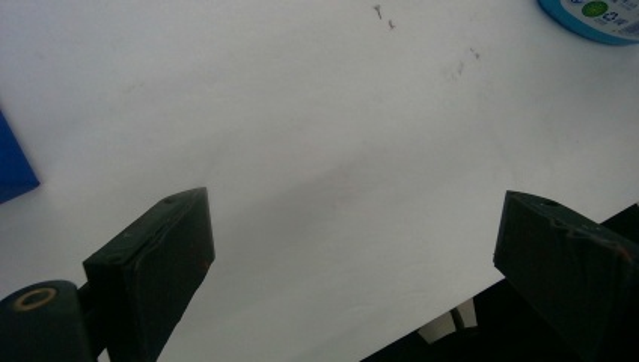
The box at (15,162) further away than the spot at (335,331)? No.
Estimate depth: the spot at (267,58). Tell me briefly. 16.4 centimetres from the camera.
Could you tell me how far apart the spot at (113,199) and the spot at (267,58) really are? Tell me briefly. Somewhere around 9.9 centimetres.
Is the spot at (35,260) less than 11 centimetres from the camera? No.
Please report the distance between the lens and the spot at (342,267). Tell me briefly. Roughly 16.8 centimetres.
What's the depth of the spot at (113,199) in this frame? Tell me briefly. 15.0 centimetres from the camera.
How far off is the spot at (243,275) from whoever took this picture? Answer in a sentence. The depth is 15.9 centimetres.
